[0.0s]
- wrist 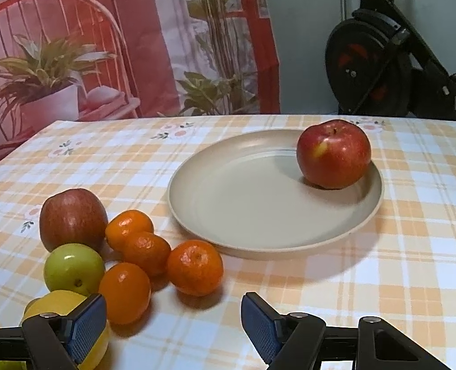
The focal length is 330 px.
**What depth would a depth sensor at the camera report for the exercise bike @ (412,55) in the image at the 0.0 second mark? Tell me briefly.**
Close to 1054mm.

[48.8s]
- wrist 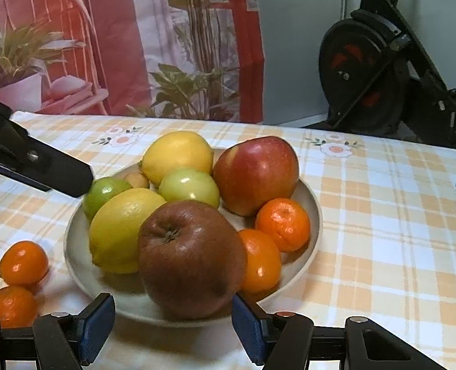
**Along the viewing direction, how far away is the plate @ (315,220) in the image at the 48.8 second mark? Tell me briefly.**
The depth is 235mm.

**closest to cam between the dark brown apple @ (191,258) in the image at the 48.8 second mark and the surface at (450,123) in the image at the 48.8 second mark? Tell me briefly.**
The dark brown apple @ (191,258) in the image at the 48.8 second mark is closer.

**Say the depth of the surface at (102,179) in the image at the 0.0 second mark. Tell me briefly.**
The surface at (102,179) in the image at the 0.0 second mark sits about 399mm away.

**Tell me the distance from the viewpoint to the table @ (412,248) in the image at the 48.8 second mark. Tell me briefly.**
The depth is 239mm.

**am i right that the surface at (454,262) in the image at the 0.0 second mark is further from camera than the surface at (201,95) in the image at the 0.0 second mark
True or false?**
False

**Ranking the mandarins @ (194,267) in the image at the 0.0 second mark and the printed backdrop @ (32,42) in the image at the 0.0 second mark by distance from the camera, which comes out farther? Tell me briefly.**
The printed backdrop is further.

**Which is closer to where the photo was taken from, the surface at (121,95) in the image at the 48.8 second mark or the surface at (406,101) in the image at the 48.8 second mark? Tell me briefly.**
The surface at (121,95) in the image at the 48.8 second mark sits closer.

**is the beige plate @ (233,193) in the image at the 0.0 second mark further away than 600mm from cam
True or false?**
False

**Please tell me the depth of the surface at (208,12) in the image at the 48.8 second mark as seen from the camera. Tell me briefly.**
Around 816mm.

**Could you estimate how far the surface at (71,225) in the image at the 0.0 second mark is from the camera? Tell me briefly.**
Close to 244mm.

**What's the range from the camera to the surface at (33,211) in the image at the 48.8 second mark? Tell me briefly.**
303mm.

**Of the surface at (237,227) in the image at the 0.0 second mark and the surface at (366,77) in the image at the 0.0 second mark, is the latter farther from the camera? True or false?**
True

